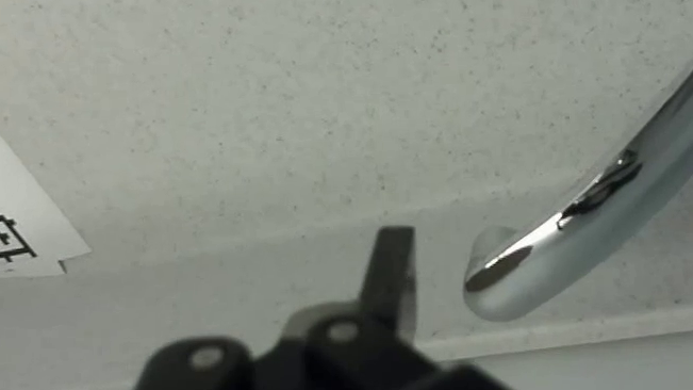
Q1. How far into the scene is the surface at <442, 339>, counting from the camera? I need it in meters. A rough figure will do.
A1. Approx. 0.34 m.

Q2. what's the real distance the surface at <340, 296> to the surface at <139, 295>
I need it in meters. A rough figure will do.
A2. Approx. 0.15 m.

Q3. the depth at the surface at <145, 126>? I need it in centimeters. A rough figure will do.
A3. Approx. 45 cm.

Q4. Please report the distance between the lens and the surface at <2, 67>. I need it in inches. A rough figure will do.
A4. Approx. 18 in.

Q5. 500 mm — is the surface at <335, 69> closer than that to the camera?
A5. Yes.

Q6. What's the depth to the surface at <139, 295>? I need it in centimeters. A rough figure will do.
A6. Approx. 49 cm.

